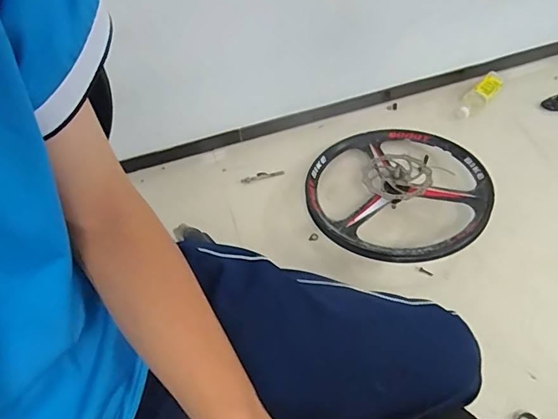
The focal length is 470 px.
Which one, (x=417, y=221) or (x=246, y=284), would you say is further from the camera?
(x=417, y=221)

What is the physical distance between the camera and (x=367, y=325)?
487mm

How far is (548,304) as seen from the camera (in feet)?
3.217

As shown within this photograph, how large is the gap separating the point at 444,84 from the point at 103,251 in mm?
1204

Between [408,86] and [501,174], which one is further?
[408,86]

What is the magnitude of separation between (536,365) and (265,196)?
69.0cm

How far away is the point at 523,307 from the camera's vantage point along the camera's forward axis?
0.991 metres

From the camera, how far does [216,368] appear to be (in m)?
0.351

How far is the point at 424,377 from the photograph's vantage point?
0.467 metres

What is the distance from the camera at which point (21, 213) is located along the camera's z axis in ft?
0.920

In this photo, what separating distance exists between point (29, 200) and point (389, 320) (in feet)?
1.195

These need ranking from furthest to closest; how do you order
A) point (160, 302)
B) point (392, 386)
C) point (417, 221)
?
1. point (417, 221)
2. point (392, 386)
3. point (160, 302)

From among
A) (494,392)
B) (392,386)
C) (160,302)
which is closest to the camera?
(160,302)

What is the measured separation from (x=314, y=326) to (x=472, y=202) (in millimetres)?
673

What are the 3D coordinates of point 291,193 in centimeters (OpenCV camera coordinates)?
(3.2, -3.9, 116.5)

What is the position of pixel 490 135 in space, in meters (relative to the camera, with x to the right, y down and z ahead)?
(0.536, -0.186, 1.187)

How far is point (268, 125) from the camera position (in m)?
1.261

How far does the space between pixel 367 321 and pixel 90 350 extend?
0.271m

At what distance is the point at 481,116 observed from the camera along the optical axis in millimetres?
1268

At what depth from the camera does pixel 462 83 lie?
1.295 meters

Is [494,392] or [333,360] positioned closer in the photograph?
[333,360]

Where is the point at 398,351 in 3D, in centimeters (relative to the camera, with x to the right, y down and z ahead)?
(12.2, 14.4, 47.9)

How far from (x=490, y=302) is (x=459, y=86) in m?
0.626
